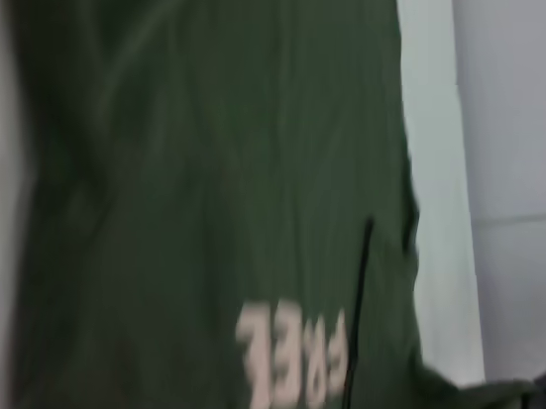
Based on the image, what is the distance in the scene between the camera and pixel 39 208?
20.9 centimetres

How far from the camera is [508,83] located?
88.9 centimetres

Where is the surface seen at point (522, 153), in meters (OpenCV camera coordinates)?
(0.352, -0.073, 0.871)

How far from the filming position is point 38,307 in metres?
0.20

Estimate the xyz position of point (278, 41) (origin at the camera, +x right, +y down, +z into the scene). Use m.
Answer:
(0.004, -0.105, 0.388)

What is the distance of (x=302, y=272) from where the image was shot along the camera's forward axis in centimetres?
38.4

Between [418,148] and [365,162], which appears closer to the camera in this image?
[365,162]

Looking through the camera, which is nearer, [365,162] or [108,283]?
[108,283]

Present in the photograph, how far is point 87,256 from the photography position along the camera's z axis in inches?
8.75

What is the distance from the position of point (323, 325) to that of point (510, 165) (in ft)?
1.90

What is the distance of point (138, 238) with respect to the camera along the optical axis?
0.811 ft

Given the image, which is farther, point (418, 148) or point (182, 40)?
point (418, 148)

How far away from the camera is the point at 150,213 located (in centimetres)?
25.5

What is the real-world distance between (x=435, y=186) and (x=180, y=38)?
19.52 inches

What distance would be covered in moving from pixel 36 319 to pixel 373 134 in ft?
1.26

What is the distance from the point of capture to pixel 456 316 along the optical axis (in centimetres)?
73.2

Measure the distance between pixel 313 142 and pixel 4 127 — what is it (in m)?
0.25

